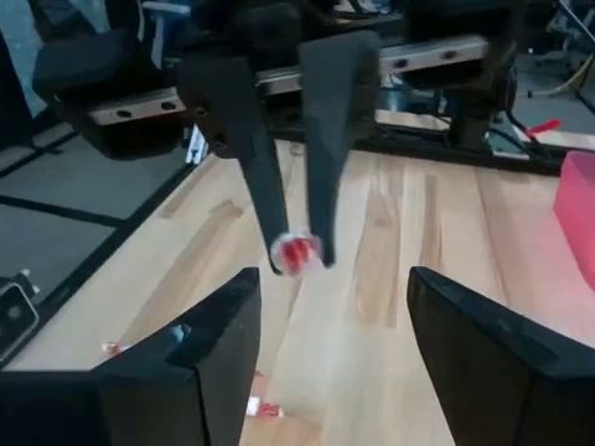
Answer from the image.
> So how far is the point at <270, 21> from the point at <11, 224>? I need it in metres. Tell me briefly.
The real-world distance between the point at <270, 21> and the point at <11, 224> is approximately 2.076 m.
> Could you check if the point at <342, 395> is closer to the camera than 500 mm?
Yep
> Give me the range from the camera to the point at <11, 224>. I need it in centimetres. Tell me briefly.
The z-distance from the camera to the point at <11, 224> is 180.5 cm.
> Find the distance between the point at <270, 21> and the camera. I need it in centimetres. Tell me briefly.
Seen from the camera, the point at <270, 21> lies at a depth of 15.6 cm.
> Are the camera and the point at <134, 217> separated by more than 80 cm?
Nope
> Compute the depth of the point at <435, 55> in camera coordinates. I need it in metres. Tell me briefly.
From the lens, the point at <435, 55> is about 0.162 m away.
